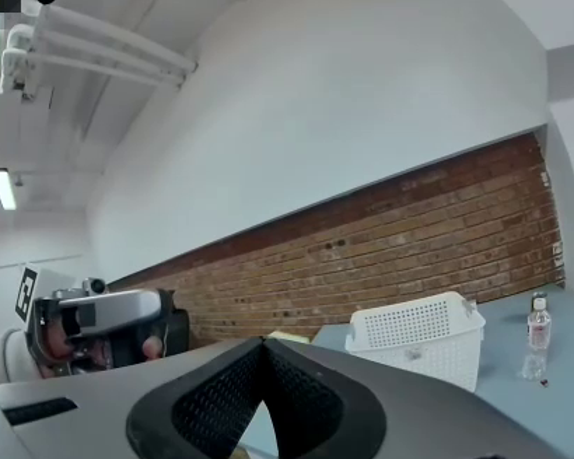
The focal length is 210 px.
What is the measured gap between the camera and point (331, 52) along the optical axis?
35.54 inches

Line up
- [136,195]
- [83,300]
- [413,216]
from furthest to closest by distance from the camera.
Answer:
1. [136,195]
2. [413,216]
3. [83,300]

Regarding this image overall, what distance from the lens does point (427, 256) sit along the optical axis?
91.2 centimetres

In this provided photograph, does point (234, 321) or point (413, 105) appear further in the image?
point (234, 321)

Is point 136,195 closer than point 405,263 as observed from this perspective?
No

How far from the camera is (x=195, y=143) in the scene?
137.9cm

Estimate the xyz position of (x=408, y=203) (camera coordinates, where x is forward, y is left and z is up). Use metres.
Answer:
(0.941, -0.570, 0.122)

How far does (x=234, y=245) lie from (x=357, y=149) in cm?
100.3

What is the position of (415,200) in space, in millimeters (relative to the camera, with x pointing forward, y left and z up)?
(925, -599, 134)

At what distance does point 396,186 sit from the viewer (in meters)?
0.958

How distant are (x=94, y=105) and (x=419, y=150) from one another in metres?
2.704

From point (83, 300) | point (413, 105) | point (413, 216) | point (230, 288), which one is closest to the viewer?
point (83, 300)

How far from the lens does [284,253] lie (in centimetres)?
127.5

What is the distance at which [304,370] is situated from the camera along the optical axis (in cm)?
7.4

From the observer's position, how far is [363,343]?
27.23 inches

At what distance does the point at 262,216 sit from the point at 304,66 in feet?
2.776

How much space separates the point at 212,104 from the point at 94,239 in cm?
345.6

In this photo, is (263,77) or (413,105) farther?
(263,77)

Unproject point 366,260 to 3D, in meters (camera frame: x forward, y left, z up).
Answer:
(1.053, -0.403, -0.158)

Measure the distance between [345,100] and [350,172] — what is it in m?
0.352

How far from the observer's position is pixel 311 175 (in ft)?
3.326

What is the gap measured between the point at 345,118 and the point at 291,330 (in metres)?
1.245

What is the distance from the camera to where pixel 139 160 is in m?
1.811
